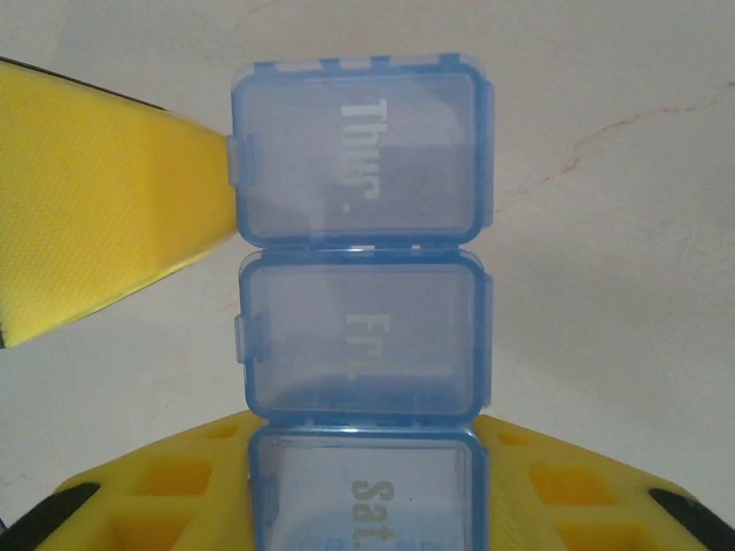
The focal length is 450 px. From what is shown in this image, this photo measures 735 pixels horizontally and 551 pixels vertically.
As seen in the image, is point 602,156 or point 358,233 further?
point 602,156

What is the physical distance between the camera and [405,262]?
68 millimetres

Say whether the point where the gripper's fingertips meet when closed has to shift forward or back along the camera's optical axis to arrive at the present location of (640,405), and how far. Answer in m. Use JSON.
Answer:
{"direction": "forward", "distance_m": 0.056}

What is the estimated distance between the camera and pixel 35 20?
0.337 meters

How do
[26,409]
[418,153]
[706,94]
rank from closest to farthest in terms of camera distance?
[418,153] → [706,94] → [26,409]

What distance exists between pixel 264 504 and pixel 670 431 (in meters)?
0.137

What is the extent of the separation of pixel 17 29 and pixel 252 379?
42.5 cm

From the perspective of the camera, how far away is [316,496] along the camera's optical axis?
7.2 centimetres

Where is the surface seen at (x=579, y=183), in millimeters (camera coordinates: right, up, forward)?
(78, 34, 163)

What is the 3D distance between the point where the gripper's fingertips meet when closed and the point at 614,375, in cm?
10.4

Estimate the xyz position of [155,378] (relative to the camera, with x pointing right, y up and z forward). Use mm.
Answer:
(-118, -58, 253)

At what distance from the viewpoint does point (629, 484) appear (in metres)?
0.064

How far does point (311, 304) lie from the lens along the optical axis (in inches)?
2.81

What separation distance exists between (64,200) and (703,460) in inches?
7.25

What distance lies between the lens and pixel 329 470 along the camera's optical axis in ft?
0.236

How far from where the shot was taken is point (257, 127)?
7.3cm

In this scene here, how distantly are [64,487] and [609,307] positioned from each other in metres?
0.159

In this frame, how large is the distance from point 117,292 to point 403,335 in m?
0.049

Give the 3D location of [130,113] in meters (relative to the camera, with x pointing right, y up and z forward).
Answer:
(-0.039, 0.027, 0.075)

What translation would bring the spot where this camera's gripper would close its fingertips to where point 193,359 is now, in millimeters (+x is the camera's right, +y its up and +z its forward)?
(-93, -12, 147)

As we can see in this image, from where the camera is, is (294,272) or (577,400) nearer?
(294,272)

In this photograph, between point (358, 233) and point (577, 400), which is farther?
point (577, 400)

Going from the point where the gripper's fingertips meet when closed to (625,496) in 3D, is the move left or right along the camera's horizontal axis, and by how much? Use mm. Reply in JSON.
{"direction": "right", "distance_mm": 34}

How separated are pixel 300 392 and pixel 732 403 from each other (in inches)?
5.63

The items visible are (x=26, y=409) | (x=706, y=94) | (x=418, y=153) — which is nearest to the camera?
(x=418, y=153)

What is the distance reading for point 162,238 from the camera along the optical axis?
0.077 meters

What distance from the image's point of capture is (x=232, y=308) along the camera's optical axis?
231 millimetres
